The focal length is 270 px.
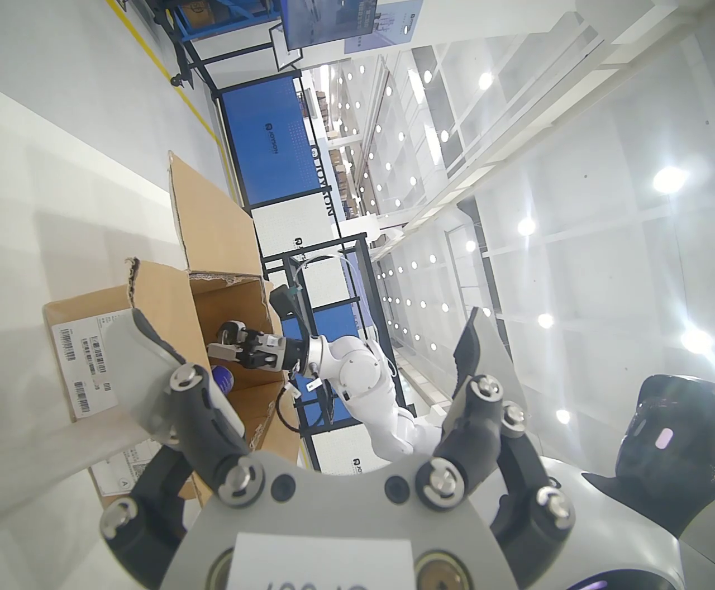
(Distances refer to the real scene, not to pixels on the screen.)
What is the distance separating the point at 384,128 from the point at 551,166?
13.205ft

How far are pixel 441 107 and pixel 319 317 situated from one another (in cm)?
511.3

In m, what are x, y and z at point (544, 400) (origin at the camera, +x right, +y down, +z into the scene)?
(3.808, 1.892, 4.848)

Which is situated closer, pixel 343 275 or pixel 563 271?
pixel 343 275

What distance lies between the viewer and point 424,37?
319.0 centimetres

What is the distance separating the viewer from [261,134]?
329.4 centimetres

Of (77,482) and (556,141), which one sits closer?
(77,482)

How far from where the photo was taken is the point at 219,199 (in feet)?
1.233

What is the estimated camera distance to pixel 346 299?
3.452m

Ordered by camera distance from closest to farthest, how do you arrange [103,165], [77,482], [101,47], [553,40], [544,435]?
[77,482] → [103,165] → [101,47] → [553,40] → [544,435]

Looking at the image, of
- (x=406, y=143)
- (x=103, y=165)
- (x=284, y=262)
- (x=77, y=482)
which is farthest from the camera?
(x=406, y=143)

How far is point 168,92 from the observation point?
80.86 inches

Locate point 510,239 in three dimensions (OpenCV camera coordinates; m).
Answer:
(3.176, -1.129, 4.928)

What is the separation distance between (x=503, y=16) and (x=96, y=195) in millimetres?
4960

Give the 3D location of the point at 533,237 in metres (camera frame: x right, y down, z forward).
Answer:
(3.301, -1.072, 4.478)

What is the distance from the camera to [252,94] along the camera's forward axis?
10.677 ft

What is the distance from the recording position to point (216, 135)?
3.047 meters

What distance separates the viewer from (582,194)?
3572 mm

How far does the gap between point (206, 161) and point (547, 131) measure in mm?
4837

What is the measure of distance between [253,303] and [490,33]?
16.321 feet

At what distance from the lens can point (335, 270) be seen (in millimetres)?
3425

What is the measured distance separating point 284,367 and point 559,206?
5.149m

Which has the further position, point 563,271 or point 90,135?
point 563,271
